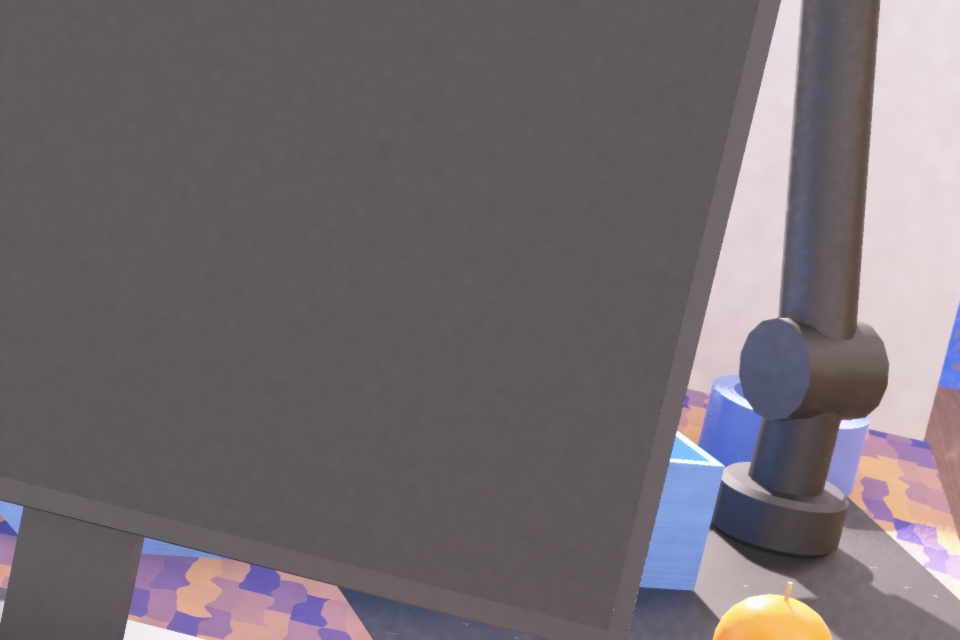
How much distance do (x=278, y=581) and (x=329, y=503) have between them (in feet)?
0.869

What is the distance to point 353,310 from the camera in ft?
5.538

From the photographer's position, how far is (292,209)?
1.682 metres

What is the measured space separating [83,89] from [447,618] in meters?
0.419

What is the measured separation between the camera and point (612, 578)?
169.9cm

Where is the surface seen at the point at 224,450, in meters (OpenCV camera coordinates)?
(-0.117, 0.060, 1.710)

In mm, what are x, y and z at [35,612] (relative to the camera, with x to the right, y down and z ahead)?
(-209, 137, 1750)

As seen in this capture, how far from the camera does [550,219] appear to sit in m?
1.667

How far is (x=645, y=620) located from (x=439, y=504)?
36.1cm

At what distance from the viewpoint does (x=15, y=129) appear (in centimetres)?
169.1

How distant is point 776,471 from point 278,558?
1.858ft

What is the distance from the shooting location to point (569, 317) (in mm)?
1675

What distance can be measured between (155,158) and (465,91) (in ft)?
0.478

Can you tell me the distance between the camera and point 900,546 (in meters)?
2.289

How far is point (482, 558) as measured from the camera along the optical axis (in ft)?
5.593

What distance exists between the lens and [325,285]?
1687 millimetres

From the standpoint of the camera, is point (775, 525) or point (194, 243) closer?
point (194, 243)

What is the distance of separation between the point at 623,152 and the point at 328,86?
0.136m

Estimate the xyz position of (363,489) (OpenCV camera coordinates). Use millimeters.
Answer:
(-53, 78, 1705)
